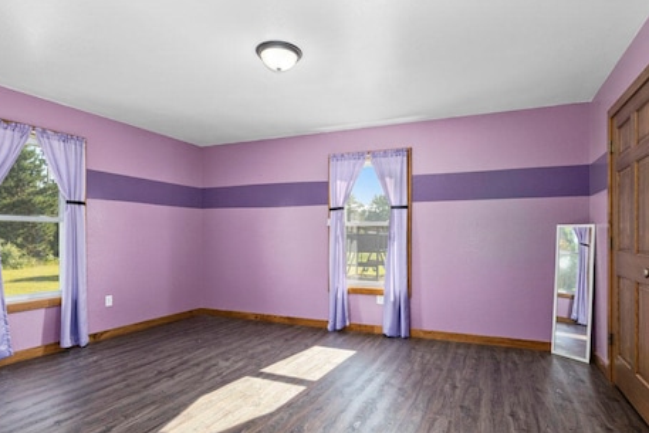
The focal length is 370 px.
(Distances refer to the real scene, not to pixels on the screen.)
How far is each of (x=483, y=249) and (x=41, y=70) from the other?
4.56 m

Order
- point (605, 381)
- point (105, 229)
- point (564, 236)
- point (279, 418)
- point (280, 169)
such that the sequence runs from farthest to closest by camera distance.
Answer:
point (280, 169)
point (105, 229)
point (564, 236)
point (605, 381)
point (279, 418)

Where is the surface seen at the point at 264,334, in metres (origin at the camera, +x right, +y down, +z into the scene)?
(-0.73, 1.48, 4.57)

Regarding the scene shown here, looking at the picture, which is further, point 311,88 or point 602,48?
point 311,88

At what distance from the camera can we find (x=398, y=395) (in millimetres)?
2732

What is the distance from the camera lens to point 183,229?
5.59 metres

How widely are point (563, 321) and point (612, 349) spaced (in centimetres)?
82

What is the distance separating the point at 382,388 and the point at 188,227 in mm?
3937

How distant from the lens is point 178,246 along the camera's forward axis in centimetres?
548

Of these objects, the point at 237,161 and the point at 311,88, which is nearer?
the point at 311,88

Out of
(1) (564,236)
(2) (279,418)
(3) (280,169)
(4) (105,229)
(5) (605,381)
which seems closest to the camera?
(2) (279,418)

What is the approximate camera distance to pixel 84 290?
13.6 ft

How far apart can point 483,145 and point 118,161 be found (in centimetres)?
438

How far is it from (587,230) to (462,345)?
1.74m

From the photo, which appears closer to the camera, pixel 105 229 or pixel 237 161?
pixel 105 229

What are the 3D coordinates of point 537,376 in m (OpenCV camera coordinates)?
(1.84, 1.39, 3.03)

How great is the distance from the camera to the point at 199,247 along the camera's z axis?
5861 millimetres

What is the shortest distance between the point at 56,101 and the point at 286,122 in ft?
7.93

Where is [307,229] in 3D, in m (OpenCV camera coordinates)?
(-0.22, 0.19, 5.13)

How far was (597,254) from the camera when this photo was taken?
337cm

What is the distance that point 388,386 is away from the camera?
114 inches

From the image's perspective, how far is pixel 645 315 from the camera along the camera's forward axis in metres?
2.28

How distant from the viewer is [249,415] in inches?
95.9
